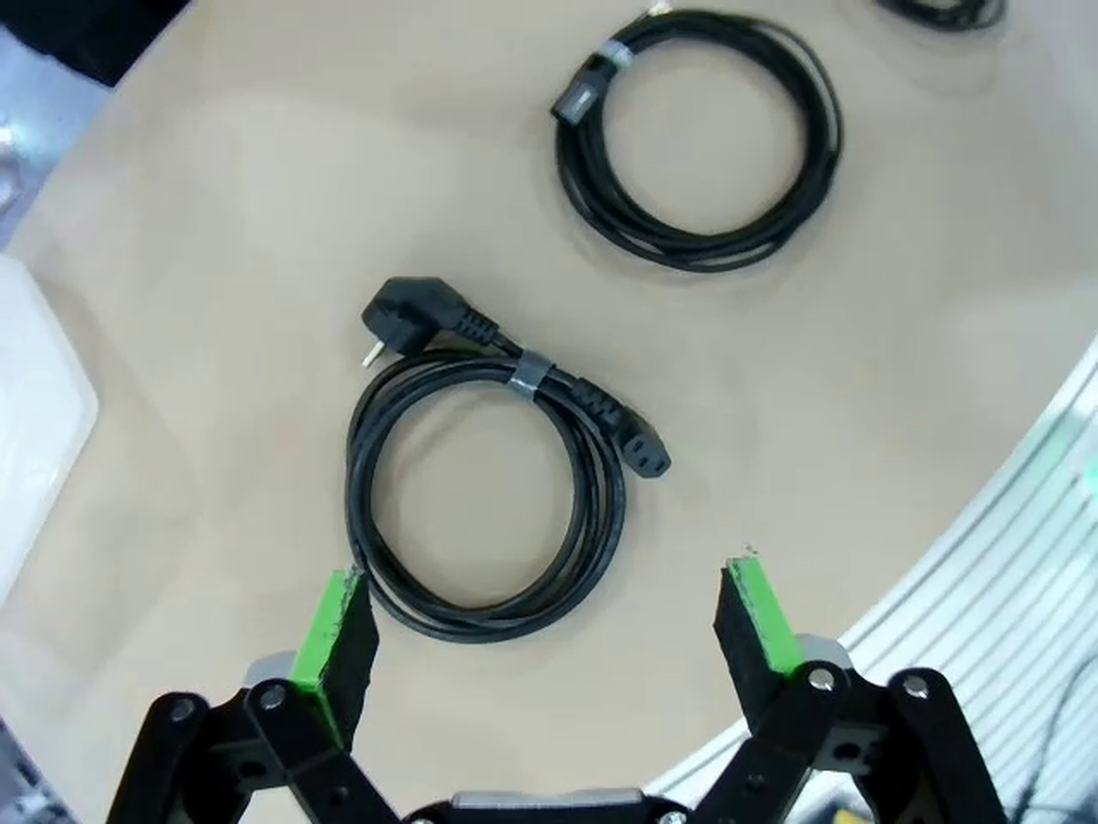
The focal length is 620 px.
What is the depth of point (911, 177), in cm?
29.3
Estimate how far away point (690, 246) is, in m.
0.295
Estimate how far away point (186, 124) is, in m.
0.329
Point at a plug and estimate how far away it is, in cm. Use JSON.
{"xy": [409, 309], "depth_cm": 29.0}
